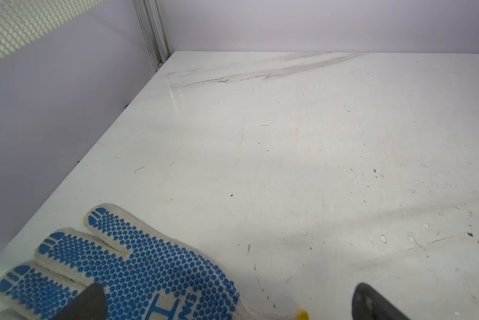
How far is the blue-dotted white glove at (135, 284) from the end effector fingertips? 0.104 metres
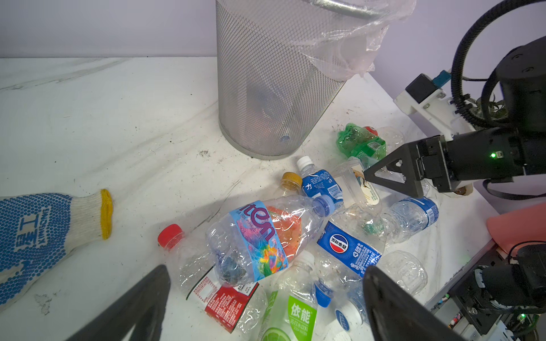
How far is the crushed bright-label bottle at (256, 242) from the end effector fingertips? 0.149 metres
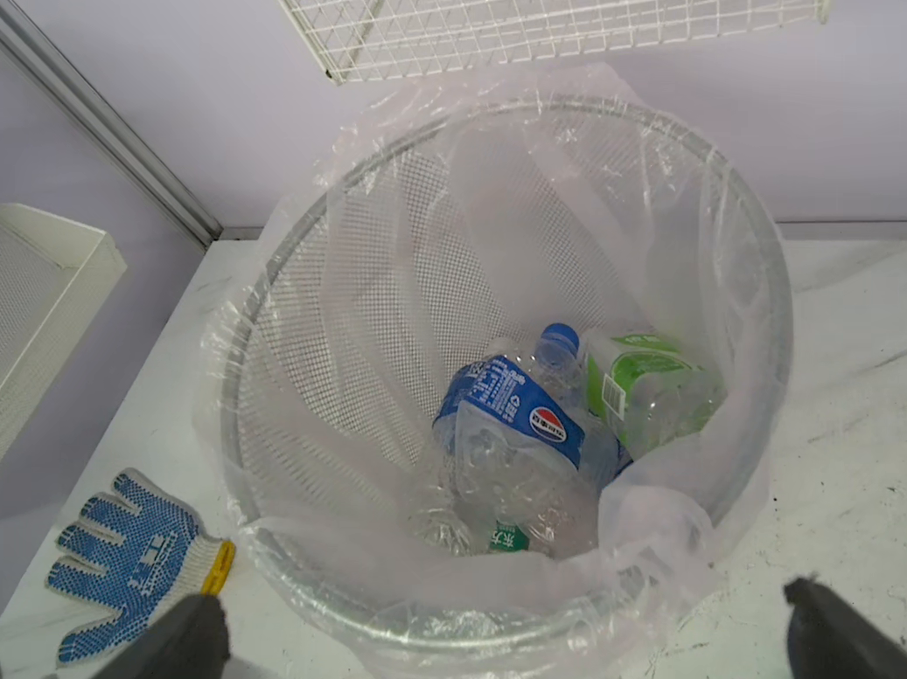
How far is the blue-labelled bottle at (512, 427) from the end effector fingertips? 0.299 metres
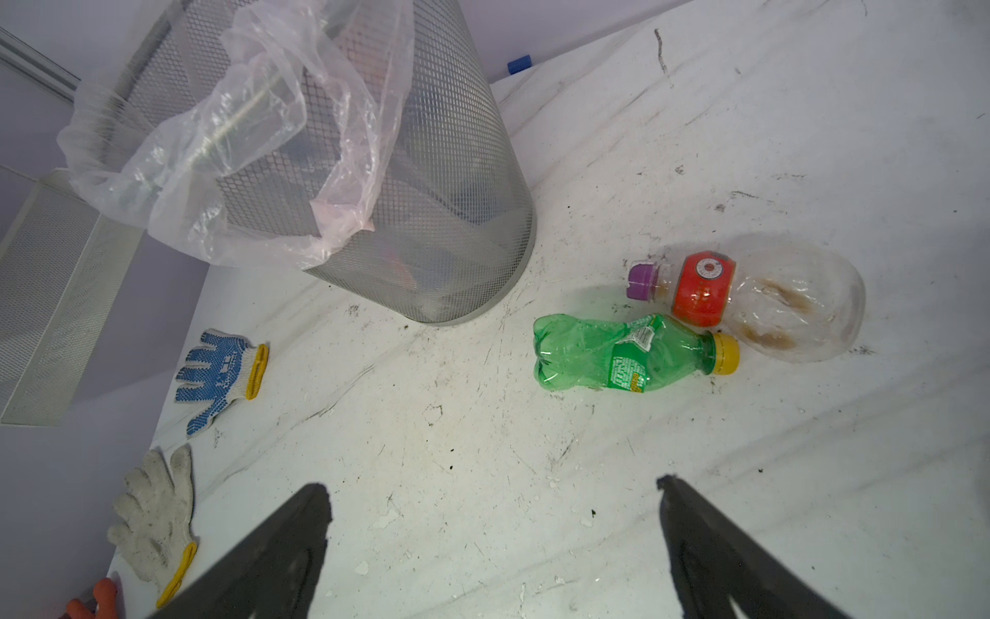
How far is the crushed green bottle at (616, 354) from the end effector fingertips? 0.206 metres
